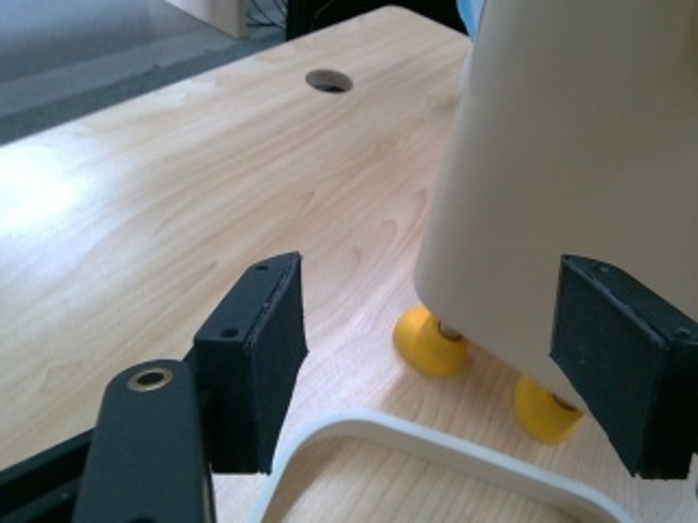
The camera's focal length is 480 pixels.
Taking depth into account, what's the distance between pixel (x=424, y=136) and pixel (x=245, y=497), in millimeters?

roughly 340mm

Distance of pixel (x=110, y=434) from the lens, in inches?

Roughly 2.4in.

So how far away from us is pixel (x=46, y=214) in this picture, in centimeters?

31.9cm, roughly.

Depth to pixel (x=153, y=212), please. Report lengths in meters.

Maybe 0.332m.

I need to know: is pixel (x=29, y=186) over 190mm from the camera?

Yes

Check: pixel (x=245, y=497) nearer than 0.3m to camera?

Yes

